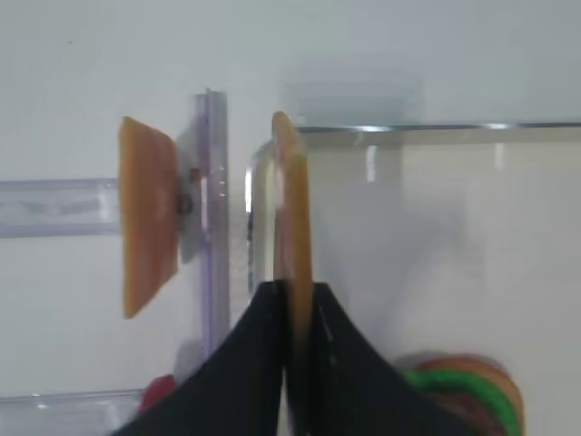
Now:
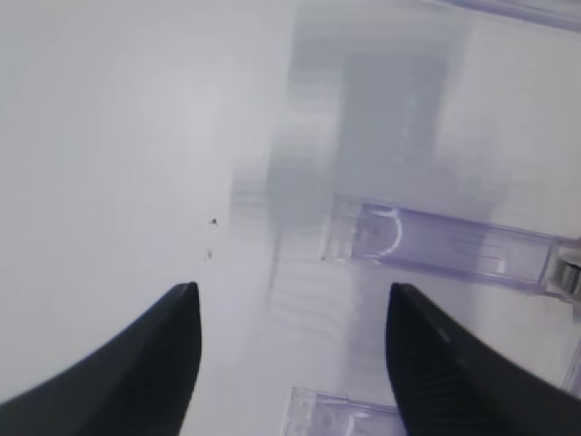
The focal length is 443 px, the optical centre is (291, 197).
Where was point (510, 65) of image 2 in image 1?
[57, 262]
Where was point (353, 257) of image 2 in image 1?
out of view
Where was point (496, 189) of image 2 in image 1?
[83, 361]
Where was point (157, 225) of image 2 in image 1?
out of view
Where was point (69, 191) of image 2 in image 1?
out of view
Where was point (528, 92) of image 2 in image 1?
[80, 278]
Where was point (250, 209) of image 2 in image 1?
out of view
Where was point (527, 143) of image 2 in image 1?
[95, 318]
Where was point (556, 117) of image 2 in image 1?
[111, 292]
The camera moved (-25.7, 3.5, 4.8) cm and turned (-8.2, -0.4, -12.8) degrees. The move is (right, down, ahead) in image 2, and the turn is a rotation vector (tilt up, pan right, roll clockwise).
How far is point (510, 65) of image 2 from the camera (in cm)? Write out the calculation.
In image 1: (57, 262)
Lens distortion: small
With the camera's turn undone = (57, 262) rotated by (8.2, 0.4, 12.8) degrees = (60, 146)
Shift in x = 60 - 510 = -450 px
Pixels from centre = 60 - 291 = -231 px
Depth = (focal length × move right - pixels from centre × move ahead) / shift = (443 × (-25.7) - (-231) × 4.8) / (-450) = (-11385.1 - (-1108.8)) / (-450) = -10276.3 / (-450) = 22.8 cm
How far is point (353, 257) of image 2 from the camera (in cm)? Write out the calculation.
In image 1: out of view, so can't triangulate
Estimated depth ≈ 25.6 cm
